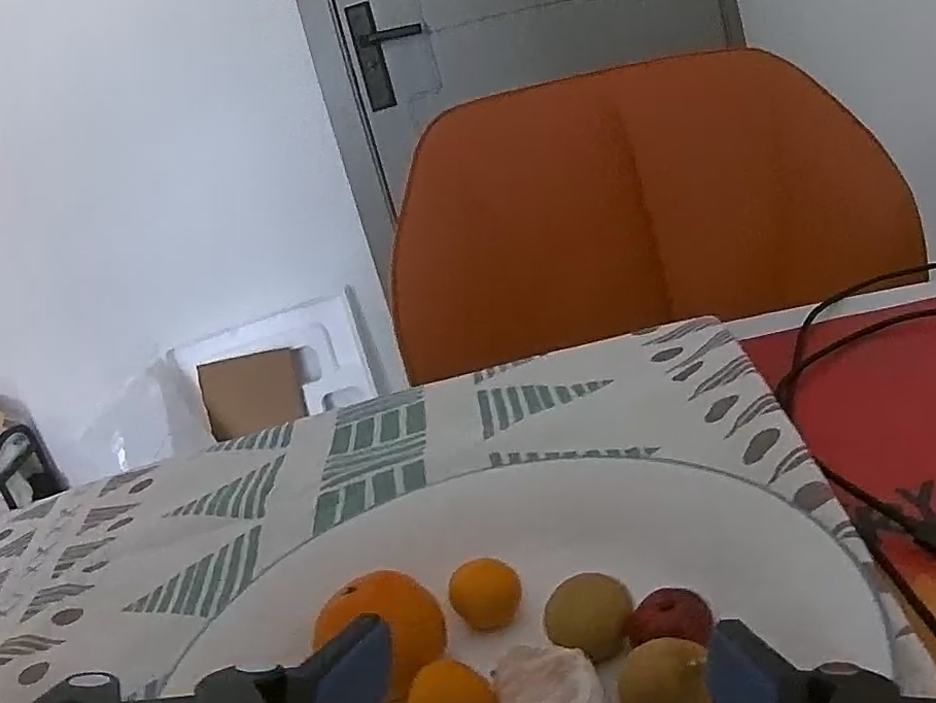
Operator: Relative to the white plate near (646,522), which way is the small orange fruit near (485,592) in the photo: right or left?
Robot: left
Operator: Using the white plate near (646,522) as the anchor, which vertical direction in the image is the brownish fruit near (663,679)? Answer up or down.
Robot: down
Operator: If the camera stays put, does the brownish fruit near (663,679) need to go right or left to end up horizontally centred?
Robot: left
